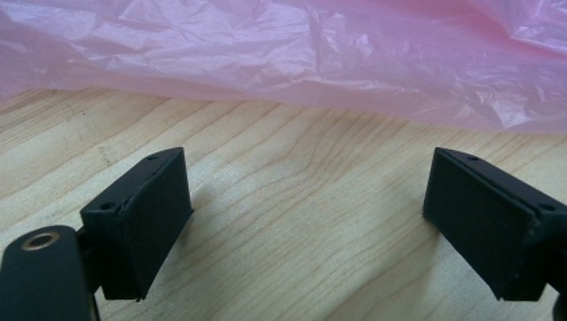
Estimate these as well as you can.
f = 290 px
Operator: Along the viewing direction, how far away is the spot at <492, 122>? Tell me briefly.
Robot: Close to 12.4cm.
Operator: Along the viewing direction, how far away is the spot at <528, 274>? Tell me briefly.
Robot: Close to 6.6cm.
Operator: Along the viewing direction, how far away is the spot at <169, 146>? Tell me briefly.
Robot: Close to 11.9cm.
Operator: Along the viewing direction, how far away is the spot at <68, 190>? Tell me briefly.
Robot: Close to 10.9cm.
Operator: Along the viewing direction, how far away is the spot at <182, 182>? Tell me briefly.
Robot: Close to 8.5cm.
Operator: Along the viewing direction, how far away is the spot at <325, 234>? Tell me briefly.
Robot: Close to 10.5cm.
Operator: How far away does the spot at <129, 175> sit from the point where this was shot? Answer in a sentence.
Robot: The camera is 7.3cm from the spot at <129, 175>.
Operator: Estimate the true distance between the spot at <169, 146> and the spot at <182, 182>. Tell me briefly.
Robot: Estimated: 4.0cm.
